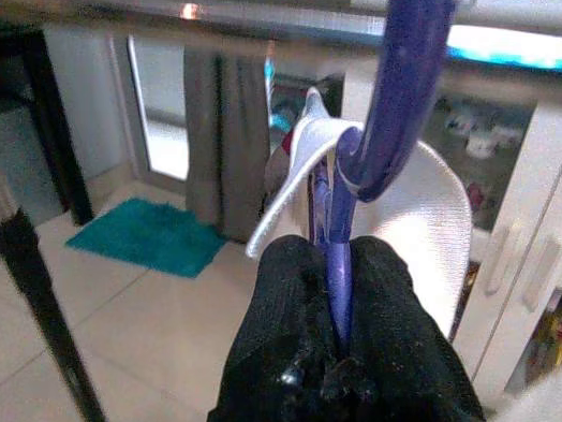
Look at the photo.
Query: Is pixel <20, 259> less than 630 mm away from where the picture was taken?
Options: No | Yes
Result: Yes
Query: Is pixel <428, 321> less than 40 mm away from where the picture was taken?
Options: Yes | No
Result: No
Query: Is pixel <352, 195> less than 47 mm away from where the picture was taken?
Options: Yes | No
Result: No
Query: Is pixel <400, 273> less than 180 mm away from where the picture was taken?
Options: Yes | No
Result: Yes
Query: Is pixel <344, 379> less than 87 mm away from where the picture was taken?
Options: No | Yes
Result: Yes
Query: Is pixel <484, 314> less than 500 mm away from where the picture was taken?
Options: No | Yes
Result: No
